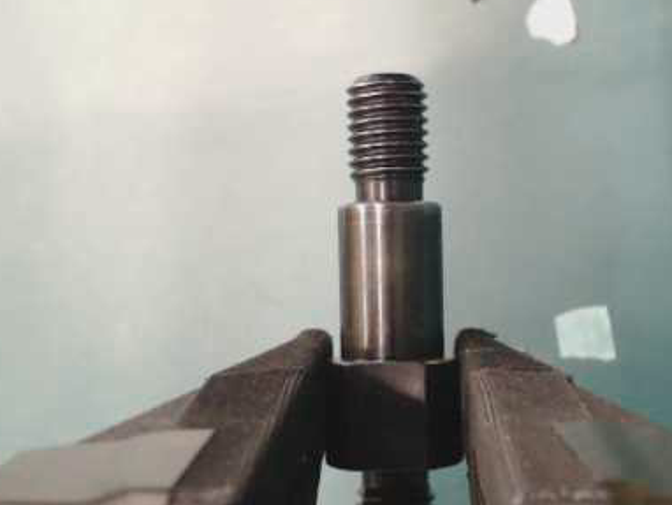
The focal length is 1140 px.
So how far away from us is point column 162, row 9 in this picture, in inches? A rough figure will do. 11 in
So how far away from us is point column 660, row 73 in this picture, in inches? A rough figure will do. 9 in
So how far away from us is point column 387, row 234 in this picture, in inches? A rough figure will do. 6 in
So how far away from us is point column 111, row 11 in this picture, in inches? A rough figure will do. 11 in
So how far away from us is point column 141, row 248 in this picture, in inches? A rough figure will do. 10 in
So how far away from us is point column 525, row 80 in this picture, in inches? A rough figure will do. 10 in
